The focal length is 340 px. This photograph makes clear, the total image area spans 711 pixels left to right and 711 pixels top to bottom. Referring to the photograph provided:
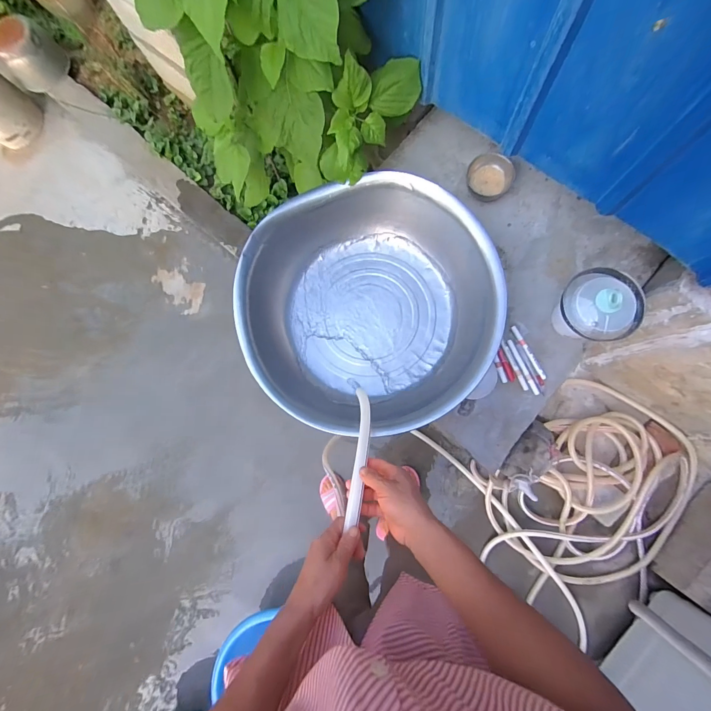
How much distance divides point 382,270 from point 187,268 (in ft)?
3.279

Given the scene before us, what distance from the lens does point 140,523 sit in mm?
1509

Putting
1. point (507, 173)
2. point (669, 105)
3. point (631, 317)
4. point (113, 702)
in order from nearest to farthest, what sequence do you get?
point (669, 105)
point (631, 317)
point (507, 173)
point (113, 702)

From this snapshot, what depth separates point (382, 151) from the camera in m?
1.067

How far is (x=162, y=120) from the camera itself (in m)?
1.307

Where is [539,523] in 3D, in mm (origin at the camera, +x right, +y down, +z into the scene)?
(577, 528, 1071)

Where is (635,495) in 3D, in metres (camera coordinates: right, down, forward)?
(0.805, 0.403, 0.980)

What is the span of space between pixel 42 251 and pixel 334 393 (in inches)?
66.69

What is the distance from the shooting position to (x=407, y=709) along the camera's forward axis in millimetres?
221

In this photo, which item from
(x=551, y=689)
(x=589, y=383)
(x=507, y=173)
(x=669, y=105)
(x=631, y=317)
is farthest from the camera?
(x=589, y=383)

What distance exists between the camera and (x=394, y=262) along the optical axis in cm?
84.8

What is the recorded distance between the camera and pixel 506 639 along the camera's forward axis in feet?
1.039

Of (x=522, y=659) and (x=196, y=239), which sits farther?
(x=196, y=239)

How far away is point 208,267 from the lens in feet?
4.694

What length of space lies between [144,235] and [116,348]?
512 millimetres

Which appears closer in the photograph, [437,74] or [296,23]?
[296,23]

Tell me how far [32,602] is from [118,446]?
892 millimetres

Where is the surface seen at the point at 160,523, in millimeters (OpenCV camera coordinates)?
(-857, 741, 1502)

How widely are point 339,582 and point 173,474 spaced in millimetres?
1347

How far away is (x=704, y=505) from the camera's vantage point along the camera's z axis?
0.934 m

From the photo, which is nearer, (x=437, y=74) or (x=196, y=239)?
(x=437, y=74)

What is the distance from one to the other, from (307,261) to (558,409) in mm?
898

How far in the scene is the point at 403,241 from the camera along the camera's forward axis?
2.766 ft
